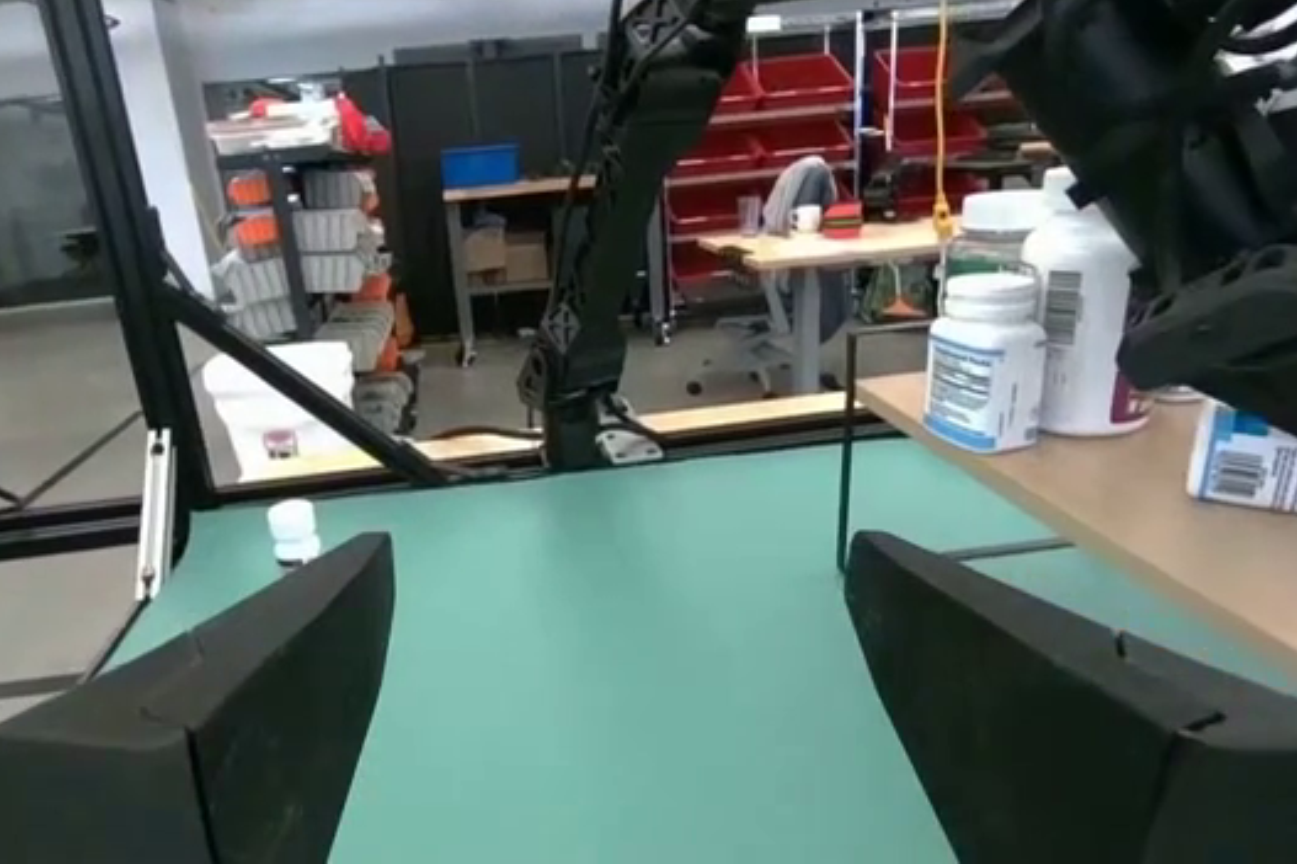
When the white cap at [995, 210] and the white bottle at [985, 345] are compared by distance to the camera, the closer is the white bottle.
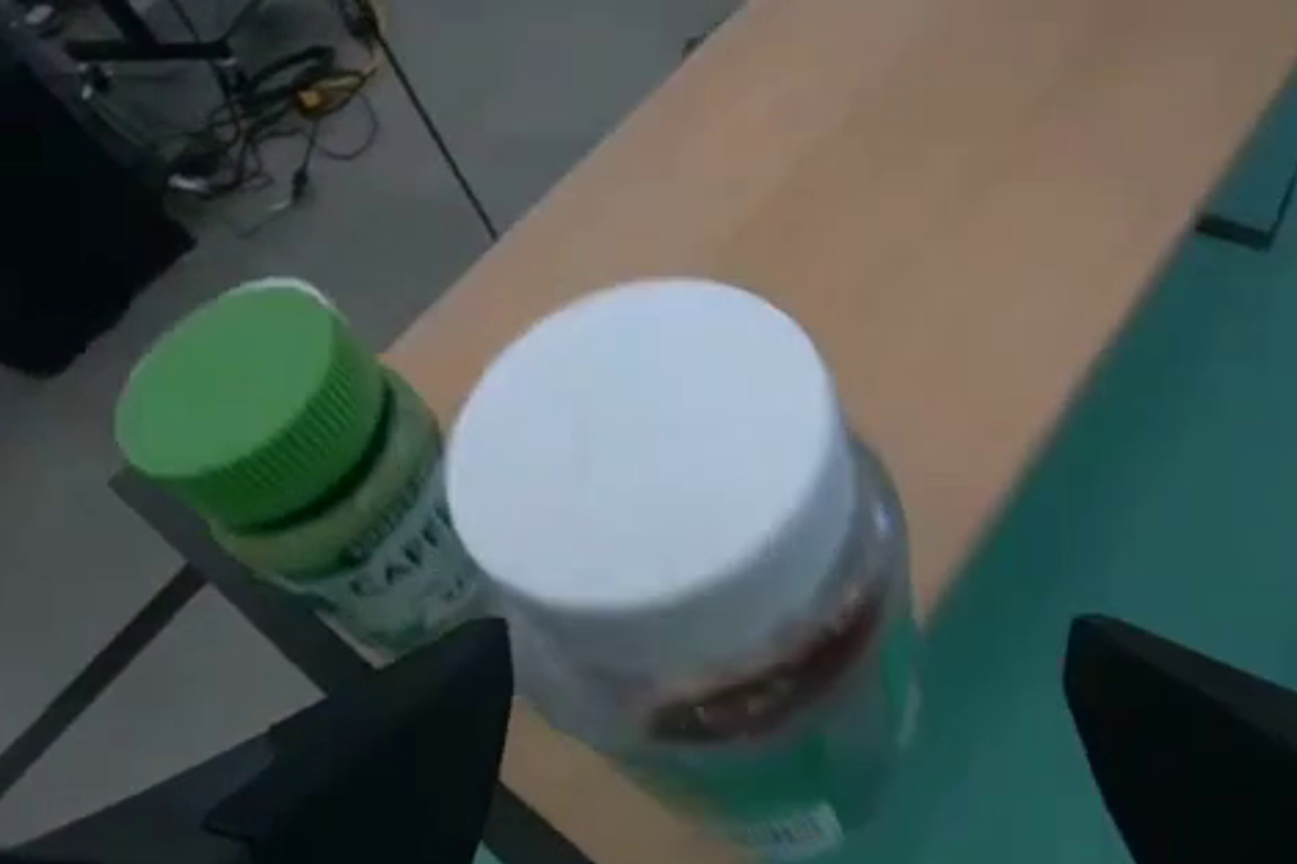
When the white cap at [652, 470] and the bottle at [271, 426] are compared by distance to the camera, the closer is the white cap.
